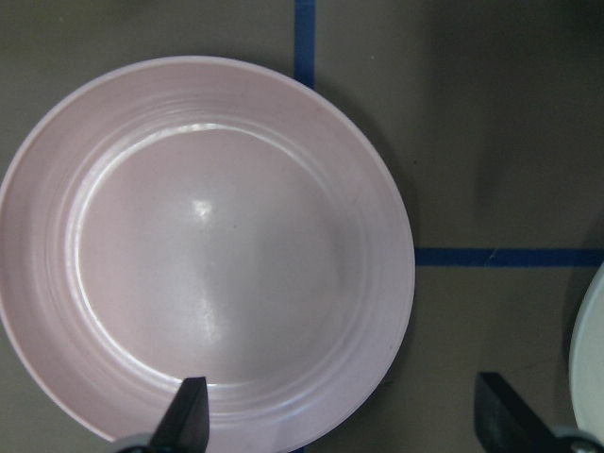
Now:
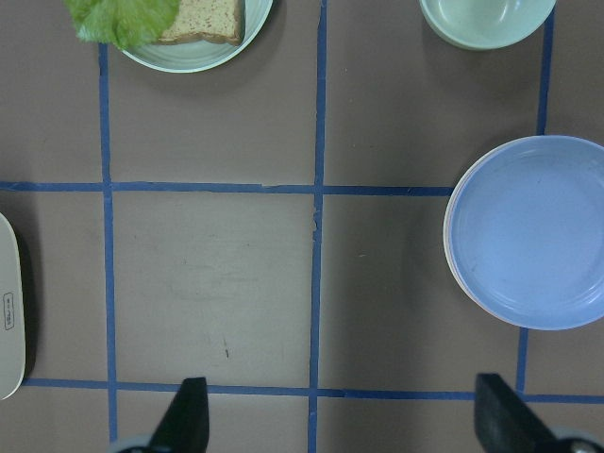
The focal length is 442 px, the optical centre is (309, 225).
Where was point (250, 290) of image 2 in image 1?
hidden
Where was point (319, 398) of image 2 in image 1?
out of view
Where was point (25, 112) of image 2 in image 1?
out of view
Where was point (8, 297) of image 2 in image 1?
out of view
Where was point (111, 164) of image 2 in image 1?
out of view
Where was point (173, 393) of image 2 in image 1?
out of view
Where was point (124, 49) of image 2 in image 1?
out of view
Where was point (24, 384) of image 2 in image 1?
out of view
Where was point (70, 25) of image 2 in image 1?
out of view
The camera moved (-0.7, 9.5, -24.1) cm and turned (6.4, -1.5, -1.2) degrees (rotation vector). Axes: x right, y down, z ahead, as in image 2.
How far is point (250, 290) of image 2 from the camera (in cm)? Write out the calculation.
In image 1: hidden, so can't triangulate
Depth by eye ≈ 51.7 cm
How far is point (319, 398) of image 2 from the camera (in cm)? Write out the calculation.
In image 1: out of view, so can't triangulate
Depth by eye ≈ 53.1 cm
